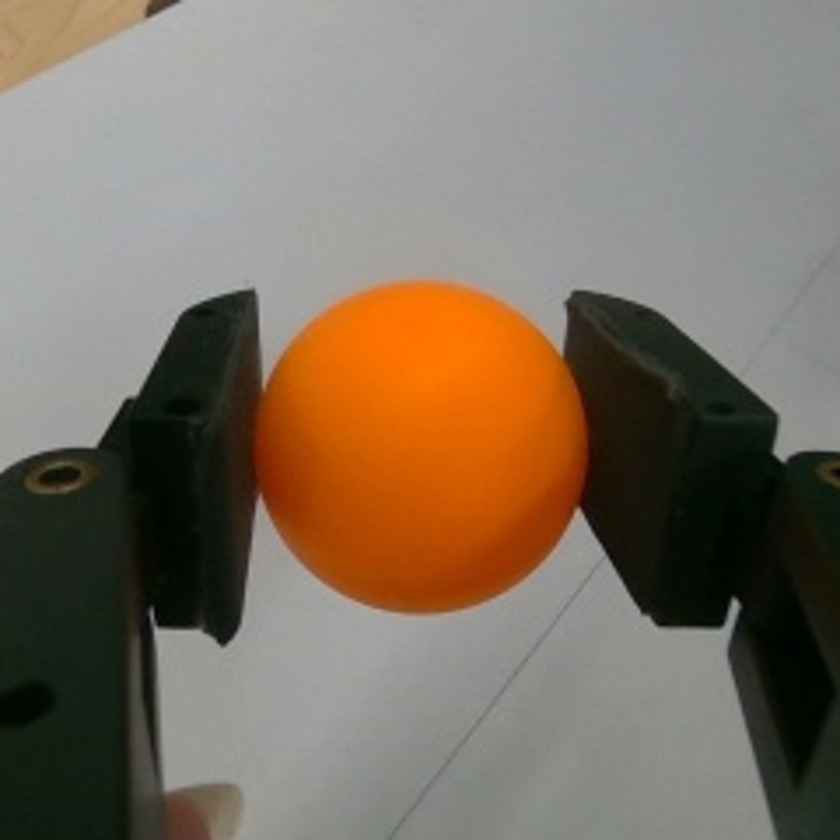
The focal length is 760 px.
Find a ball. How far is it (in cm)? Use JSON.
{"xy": [425, 449], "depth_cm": 9.5}
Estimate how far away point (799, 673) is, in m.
0.075
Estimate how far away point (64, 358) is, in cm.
25.3
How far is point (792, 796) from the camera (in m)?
0.069
